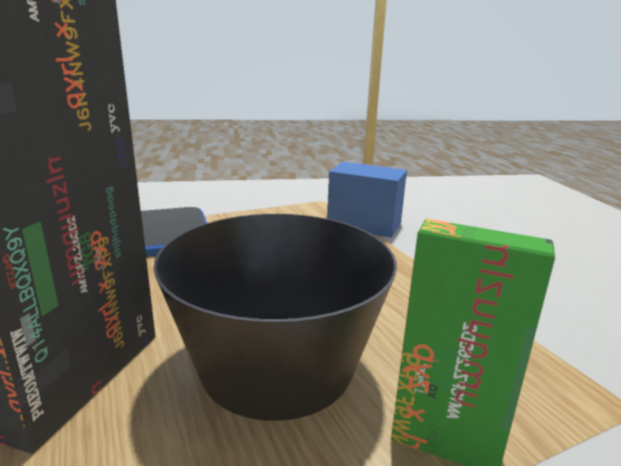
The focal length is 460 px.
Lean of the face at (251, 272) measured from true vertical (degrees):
14 degrees
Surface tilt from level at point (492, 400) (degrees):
90 degrees
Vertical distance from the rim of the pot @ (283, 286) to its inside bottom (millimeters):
55 mm
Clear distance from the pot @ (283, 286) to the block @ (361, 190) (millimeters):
125 mm
